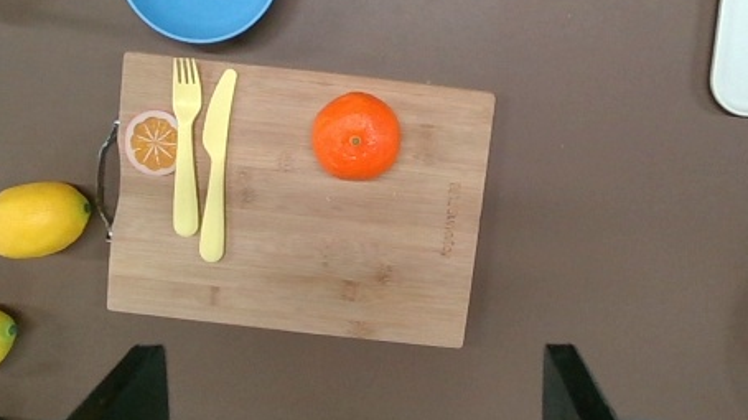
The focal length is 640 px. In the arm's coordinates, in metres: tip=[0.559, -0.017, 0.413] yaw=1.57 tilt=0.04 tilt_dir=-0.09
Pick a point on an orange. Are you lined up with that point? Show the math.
Orange: at (356, 127)
Spot straight below the gripper: (386, 138)
Error right in the image ~ -0.023 m
Error up in the image ~ 0.010 m
Image right, in the arm's axes = (cos(yaw), sin(yaw)) = (cos(1.57), sin(1.57)) = (0.001, 1.000)
Image up, in the arm's axes = (-sin(yaw), cos(yaw)) = (-1.000, 0.001)
Move = error right * image right + error up * image up = -0.023 * (0.001, 1.000) + 0.010 * (-1.000, 0.001) = (-0.010, -0.023) m
New position = tip + move = (0.559, -0.017) + (-0.010, -0.023) = (0.549, -0.040) m
Distance to move = sqrt((-0.010)**2 + (-0.023)**2) = 0.025 m
Lined up (within 0.02 m)? 0.025 >= 0.02, so no
